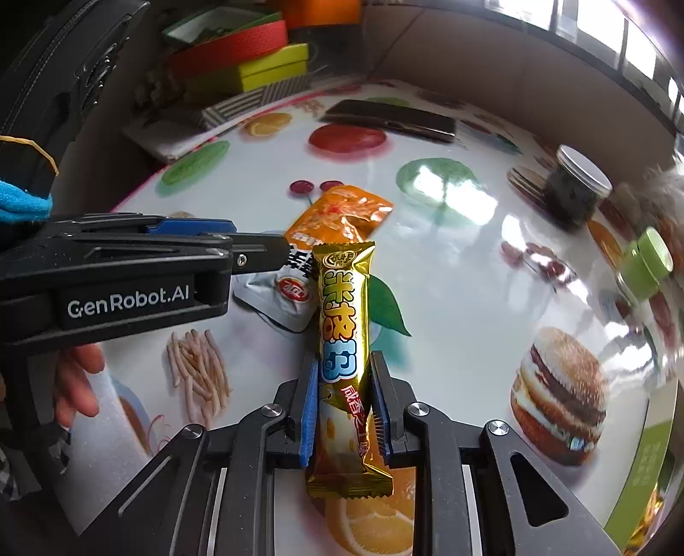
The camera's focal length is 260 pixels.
Could you tell me how far apart the point at [340, 325] and the point at [530, 455] really are in centimeters? Roughly is fine.
Answer: 9 centimeters
Which is the closer of the two, the point at [498, 404] or the point at [378, 78]?
Answer: the point at [498, 404]
How far is the point at [250, 122] located from the point at [183, 123] in centimeters? Roughly is fine.
Answer: 19 centimeters
does the point at [340, 325] sit closer to the lens than the point at [250, 122] does
Answer yes or no.
Answer: yes
Do you think the point at [183, 123] or the point at [212, 376] is closer to the camera?
Answer: the point at [212, 376]
Depth to the point at [530, 455], please. Give it in centimeters. Roughly is fine.
Answer: 5 centimeters
